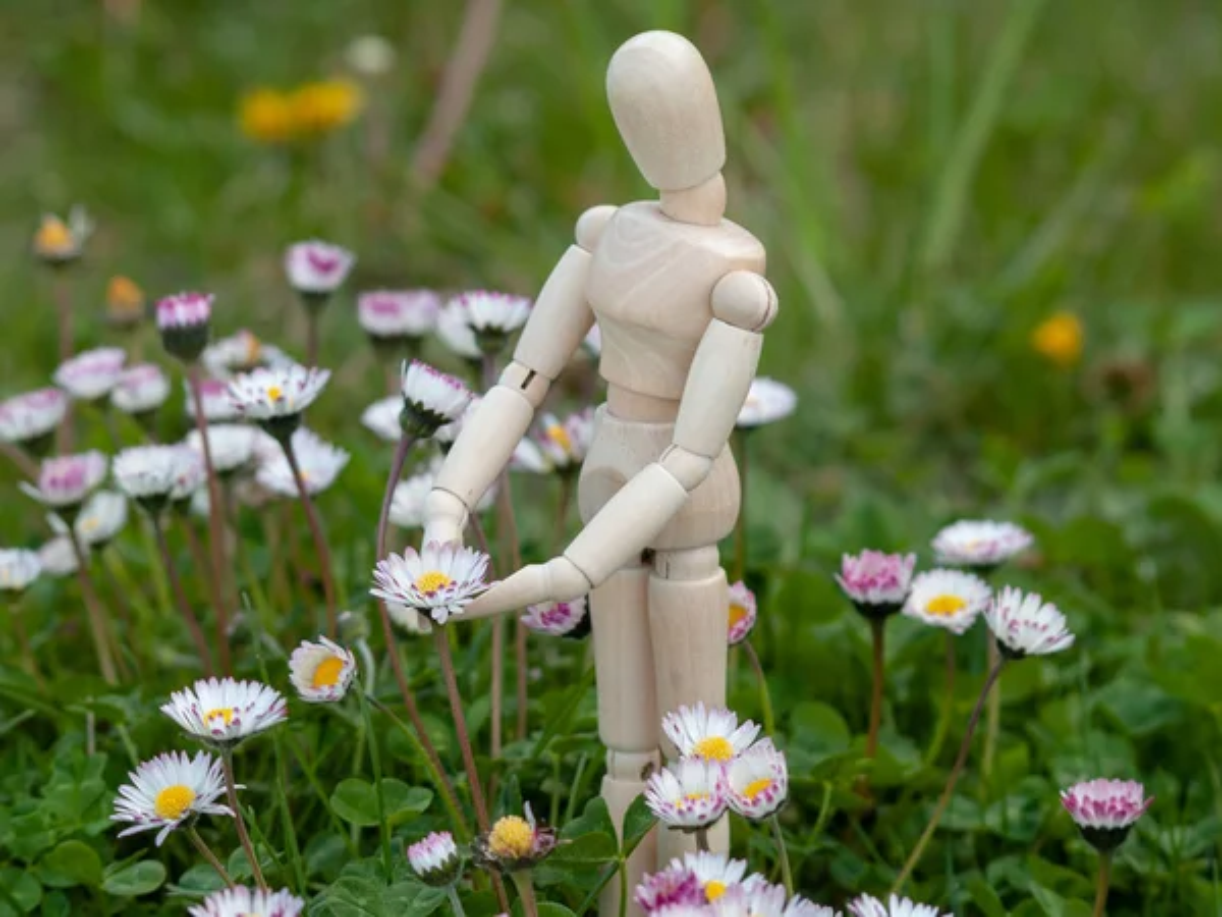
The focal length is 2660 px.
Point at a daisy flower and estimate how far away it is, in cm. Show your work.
Position in the image: (227, 710)
Endpoints: (161, 710), (288, 708)
Size in the image = √((288 − 161)² + (710 − 708)²) = 127 px
Real size ≈ 2.2 cm
Depth = focal length × real size / size in the image = 2660 × 2.2 / 127 = 46.1 cm
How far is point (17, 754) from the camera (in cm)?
56.4
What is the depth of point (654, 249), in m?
0.468
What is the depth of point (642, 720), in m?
0.493
